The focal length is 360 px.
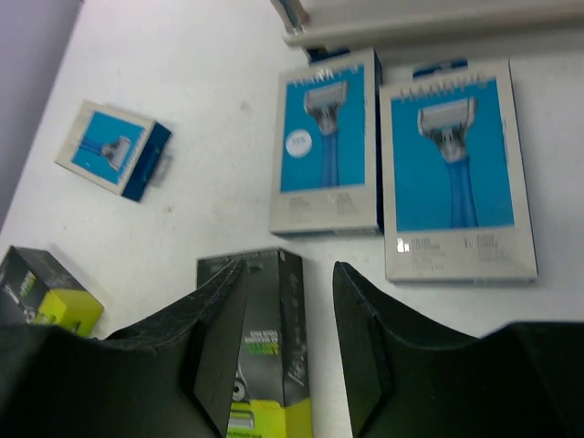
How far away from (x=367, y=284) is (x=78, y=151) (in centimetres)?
58.1

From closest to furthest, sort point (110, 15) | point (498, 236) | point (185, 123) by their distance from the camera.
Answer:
point (498, 236), point (185, 123), point (110, 15)

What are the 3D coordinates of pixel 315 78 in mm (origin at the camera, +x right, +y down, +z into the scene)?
(27, -151, 391)

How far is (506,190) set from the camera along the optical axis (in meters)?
0.283

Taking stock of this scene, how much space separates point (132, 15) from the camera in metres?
0.644

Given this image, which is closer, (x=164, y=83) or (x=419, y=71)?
(x=419, y=71)

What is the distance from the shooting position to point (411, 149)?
0.324 meters

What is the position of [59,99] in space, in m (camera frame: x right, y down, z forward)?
(-0.441, -0.226, 0.681)

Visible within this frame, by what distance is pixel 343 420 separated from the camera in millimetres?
325

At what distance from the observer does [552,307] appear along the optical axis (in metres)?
0.279

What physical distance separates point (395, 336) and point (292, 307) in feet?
0.909

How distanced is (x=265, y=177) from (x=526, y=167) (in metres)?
0.264

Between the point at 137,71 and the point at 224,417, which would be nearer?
the point at 224,417

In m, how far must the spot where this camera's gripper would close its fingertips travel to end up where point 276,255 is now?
0.186

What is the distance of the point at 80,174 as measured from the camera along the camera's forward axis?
1.765ft

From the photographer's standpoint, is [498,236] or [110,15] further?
[110,15]

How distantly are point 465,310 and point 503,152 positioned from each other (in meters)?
0.135

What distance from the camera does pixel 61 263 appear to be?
1.828 ft

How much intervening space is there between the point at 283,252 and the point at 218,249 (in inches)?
4.77

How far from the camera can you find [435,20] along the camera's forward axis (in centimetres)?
31.6

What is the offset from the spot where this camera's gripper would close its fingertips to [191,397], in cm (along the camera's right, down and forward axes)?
(-1.7, 1.8, -7.7)

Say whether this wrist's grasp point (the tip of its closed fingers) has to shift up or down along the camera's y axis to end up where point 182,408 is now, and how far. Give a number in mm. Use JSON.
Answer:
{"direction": "down", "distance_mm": 18}

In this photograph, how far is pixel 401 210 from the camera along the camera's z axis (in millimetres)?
315

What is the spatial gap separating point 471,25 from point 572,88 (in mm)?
104

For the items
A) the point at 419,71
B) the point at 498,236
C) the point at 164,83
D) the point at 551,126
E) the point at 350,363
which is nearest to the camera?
the point at 350,363

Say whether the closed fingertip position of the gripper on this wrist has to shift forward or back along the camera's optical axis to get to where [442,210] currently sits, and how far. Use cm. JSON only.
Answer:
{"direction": "forward", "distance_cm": 15.2}

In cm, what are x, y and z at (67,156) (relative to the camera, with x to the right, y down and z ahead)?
(-35.1, -9.7, 56.3)
